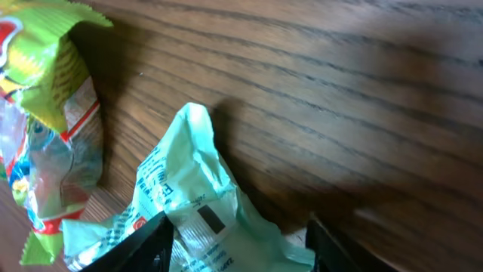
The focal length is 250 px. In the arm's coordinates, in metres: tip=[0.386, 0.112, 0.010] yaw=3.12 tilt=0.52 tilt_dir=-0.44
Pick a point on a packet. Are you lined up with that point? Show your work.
Packet: at (50, 128)
Going straight down, the gripper lands at: (238, 225)
Gap right in the picture: about -0.097 m
Gap up in the picture: about 0.031 m
Picture right, in the arm's axes = (cos(yaw), sin(yaw)) = (cos(3.12), sin(3.12)) = (-1.000, 0.022)
Picture up, in the arm's axes = (-sin(yaw), cos(yaw)) = (-0.022, -1.000)
Move = gap right * picture right + gap up * picture up = -0.097 * (-1.000, 0.022) + 0.031 * (-0.022, -1.000) = (0.096, -0.033) m
New position = tip + move = (0.386, 0.112) + (0.096, -0.033) = (0.482, 0.079) m
Distance to move = sqrt(0.096^2 + (-0.033)^2) = 0.102 m
Lined up (within 0.02 m)? 0.102 >= 0.02, so no
